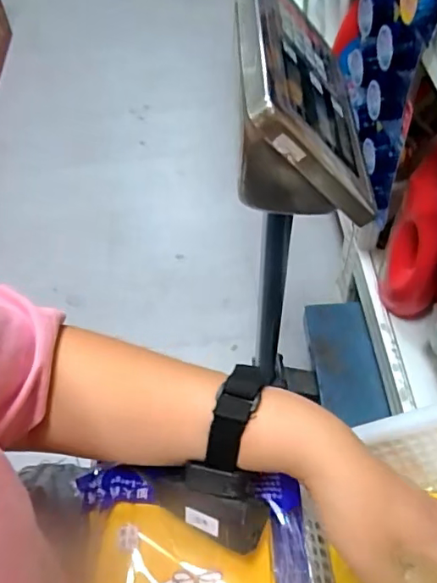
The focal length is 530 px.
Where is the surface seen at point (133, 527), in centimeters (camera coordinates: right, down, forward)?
(-5.7, 15.9, 34.7)

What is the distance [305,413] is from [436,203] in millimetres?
523

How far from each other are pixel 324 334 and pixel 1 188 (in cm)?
95.4

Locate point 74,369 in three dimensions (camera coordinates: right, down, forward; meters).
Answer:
(-0.089, 0.050, 0.331)

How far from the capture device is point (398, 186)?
0.925m

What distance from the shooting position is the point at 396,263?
84.0 cm

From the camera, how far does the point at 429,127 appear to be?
3.081ft

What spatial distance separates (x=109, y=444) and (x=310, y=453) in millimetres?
129

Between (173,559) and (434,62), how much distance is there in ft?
1.849

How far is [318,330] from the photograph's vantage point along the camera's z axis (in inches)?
39.00

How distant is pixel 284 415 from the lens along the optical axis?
1.025 feet

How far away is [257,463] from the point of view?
316mm

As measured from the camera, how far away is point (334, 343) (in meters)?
0.977

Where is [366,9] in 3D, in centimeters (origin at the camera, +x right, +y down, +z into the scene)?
(18.8, -35.2, 69.4)

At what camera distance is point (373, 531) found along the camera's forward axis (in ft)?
0.947

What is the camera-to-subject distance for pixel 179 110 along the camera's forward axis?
1689 mm

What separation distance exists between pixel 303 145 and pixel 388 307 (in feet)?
1.857

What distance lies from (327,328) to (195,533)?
68.2 centimetres
